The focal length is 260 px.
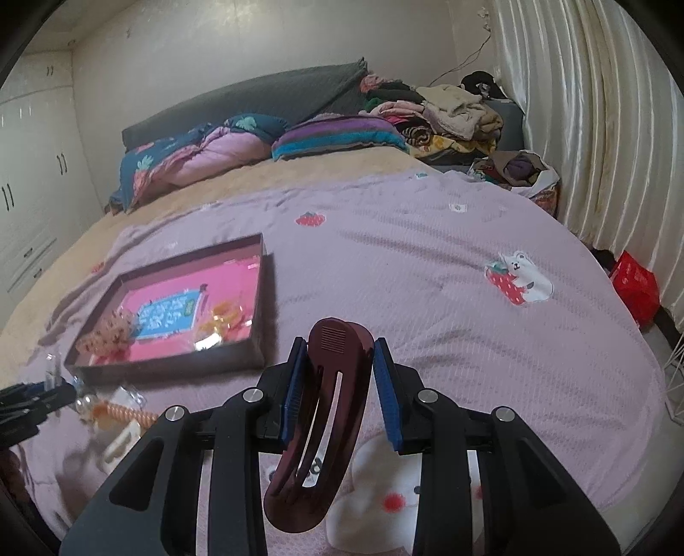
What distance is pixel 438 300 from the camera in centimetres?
26.8

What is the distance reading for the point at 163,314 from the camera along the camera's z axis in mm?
305

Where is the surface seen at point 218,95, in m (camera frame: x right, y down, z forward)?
(-0.973, -1.484, 1.539)

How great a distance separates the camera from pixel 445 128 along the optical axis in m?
1.343

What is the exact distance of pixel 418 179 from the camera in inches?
23.61

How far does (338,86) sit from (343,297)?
1.999 metres

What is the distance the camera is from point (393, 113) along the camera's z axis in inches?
52.56

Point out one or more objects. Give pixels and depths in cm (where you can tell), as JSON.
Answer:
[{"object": "orange spiral tie", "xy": [128, 412]}, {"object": "box", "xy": [170, 363], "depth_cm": 20.5}, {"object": "dark red hair clip", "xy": [329, 410]}]

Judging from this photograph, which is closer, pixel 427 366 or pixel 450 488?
pixel 450 488

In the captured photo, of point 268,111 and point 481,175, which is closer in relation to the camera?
point 481,175

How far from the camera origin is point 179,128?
1573mm

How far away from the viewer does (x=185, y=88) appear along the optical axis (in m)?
1.502

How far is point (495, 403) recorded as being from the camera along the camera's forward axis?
16.9 cm

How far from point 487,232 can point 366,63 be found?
81.22 inches

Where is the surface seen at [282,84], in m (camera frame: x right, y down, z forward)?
(-0.440, -1.516, 1.570)

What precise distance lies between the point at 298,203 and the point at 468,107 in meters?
1.502

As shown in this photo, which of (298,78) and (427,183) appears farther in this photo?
(298,78)

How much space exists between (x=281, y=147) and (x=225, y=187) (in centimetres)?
38.9
